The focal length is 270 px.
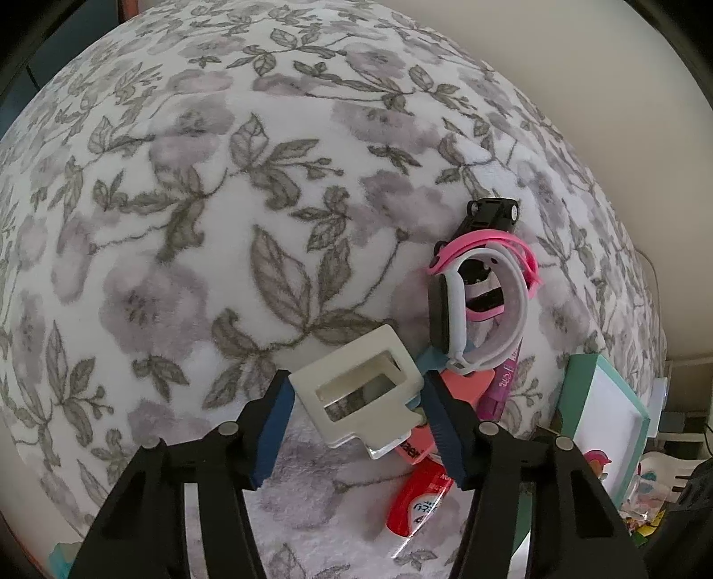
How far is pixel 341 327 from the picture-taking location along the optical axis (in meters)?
0.141

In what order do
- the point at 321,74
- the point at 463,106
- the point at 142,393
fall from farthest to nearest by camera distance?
the point at 463,106, the point at 321,74, the point at 142,393

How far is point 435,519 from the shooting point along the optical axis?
13.7 cm

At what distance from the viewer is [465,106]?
0.647 ft

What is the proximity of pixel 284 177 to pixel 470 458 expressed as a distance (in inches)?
6.35

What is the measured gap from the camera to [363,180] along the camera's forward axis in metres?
0.156

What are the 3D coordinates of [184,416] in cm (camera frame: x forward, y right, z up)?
(11.3, -8.8, -5.7)

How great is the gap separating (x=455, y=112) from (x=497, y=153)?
0.053 meters

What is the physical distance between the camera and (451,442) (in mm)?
78

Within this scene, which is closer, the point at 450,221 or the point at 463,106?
the point at 450,221

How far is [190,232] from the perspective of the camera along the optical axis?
12.7cm

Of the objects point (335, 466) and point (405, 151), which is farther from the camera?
point (405, 151)

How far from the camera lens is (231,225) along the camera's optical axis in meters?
0.133

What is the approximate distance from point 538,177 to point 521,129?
7.2 centimetres

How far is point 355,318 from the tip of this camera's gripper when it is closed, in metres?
0.031

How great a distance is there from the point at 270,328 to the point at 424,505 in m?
0.128

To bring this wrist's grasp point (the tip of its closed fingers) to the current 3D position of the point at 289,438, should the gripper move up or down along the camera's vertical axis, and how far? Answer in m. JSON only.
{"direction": "down", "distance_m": 0.033}

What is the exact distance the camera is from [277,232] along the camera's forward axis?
5.49 inches

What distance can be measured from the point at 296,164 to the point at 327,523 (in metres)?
0.213

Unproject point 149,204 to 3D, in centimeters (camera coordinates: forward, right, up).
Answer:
(12.2, -12.3, 6.1)

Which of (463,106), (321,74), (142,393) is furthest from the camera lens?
(463,106)

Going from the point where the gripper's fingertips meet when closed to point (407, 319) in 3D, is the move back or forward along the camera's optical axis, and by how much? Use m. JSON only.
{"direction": "forward", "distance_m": 0.020}

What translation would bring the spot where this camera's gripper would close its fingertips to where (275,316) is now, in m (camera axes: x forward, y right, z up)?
(0.003, -0.040, 0.029)

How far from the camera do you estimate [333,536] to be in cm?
12.1

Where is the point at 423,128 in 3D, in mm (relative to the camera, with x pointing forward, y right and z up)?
(160, 48, 126)

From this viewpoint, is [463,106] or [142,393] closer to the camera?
[142,393]

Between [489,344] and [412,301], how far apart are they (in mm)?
51
